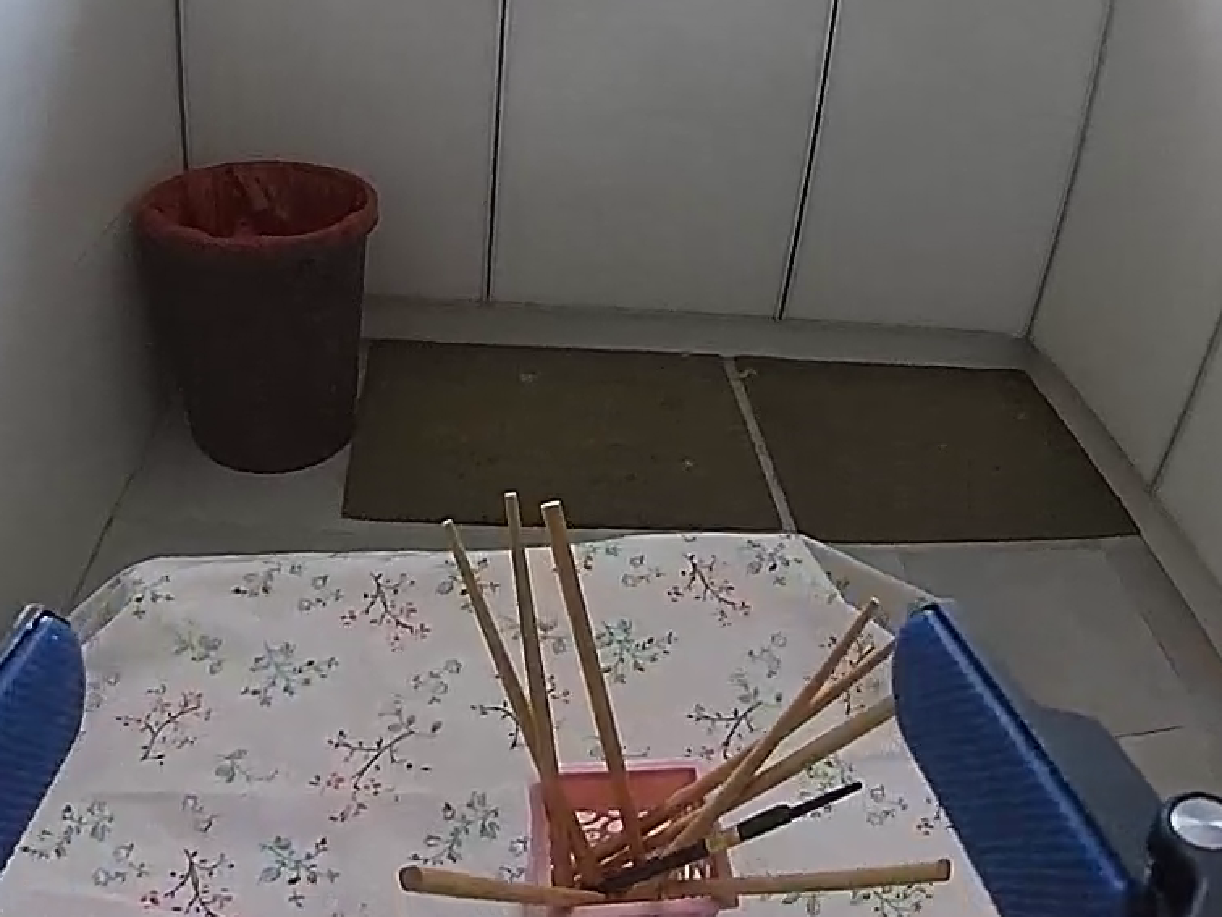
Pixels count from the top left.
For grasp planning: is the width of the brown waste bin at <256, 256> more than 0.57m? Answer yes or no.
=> no
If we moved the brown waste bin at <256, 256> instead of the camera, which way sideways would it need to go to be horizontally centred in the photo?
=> right
